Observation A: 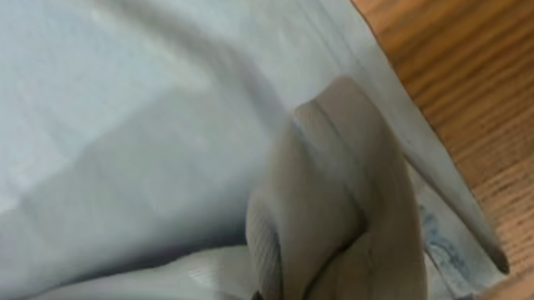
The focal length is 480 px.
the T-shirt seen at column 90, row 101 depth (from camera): 18.1 centimetres
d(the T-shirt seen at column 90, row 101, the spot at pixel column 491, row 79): 14.2 centimetres
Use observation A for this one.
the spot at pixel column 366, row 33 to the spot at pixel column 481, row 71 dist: 3.9 centimetres
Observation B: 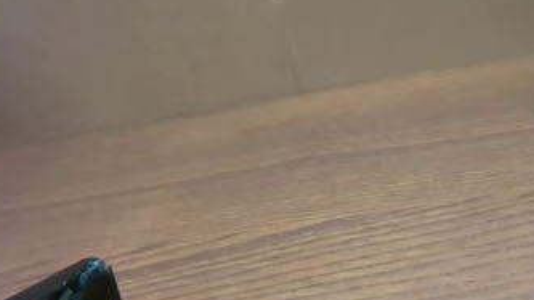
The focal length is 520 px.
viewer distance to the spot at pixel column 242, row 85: 65.8 centimetres
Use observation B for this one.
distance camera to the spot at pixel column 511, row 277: 31.2 centimetres
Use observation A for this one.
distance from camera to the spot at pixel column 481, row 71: 14.8 centimetres
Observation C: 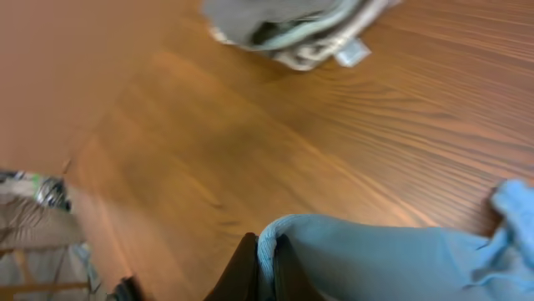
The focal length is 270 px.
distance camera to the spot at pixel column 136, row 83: 68.1 centimetres
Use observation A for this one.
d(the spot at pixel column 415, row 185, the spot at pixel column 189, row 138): 8.3 centimetres
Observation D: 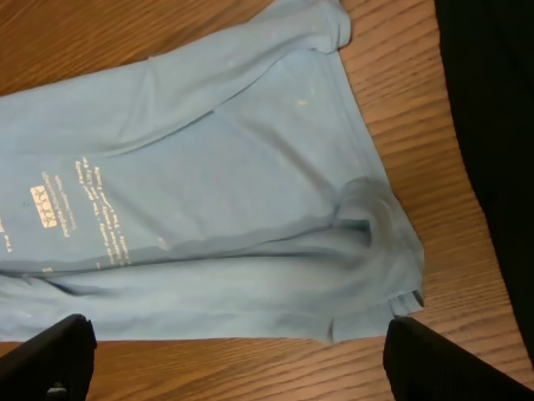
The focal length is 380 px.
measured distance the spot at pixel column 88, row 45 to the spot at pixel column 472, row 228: 34.2 centimetres
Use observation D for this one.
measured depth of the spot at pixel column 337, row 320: 31.3 centimetres
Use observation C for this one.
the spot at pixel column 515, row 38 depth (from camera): 32.1 centimetres
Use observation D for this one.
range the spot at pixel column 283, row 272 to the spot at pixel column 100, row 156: 19.3 centimetres
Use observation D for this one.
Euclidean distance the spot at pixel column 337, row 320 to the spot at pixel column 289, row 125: 15.9 centimetres
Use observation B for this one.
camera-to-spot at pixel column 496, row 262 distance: 32.7 centimetres
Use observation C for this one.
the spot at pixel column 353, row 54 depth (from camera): 41.0 centimetres
